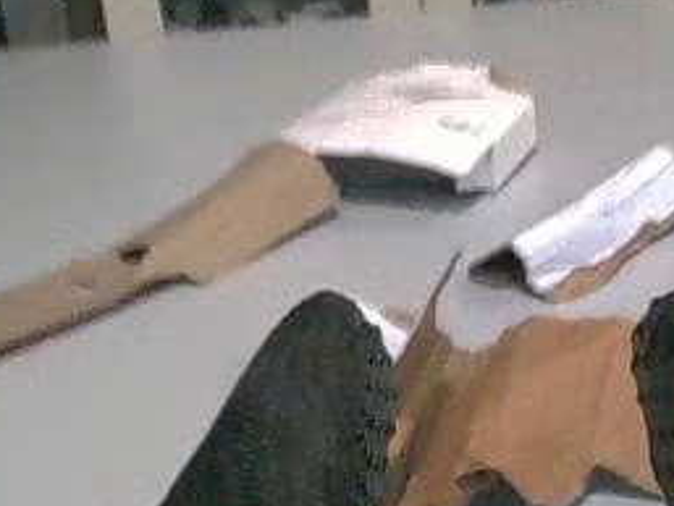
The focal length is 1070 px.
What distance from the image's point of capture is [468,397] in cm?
26.5

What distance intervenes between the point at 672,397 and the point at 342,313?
3.0 cm

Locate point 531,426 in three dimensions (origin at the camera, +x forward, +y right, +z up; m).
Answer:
(0.248, 0.046, -0.041)

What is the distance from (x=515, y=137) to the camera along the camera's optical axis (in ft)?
1.587

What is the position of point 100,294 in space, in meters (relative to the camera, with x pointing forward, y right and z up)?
(0.391, -0.084, -0.015)

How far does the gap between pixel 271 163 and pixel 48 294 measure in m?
0.106

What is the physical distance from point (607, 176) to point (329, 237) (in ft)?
0.442

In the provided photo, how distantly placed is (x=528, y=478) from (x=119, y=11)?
42.36 inches

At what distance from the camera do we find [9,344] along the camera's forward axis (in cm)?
36.5

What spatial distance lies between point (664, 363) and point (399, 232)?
1.108 feet

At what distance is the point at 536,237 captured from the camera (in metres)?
0.365

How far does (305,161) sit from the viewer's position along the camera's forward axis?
447 millimetres

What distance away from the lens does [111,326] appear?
1.232 feet

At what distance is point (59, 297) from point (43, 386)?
0.057 metres

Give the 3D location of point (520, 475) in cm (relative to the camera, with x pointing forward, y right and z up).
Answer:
(23.3, 4.0, -4.9)

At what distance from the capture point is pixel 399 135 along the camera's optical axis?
1.512 feet

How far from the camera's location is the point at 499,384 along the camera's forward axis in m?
0.262

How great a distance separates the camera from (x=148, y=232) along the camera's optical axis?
0.439m
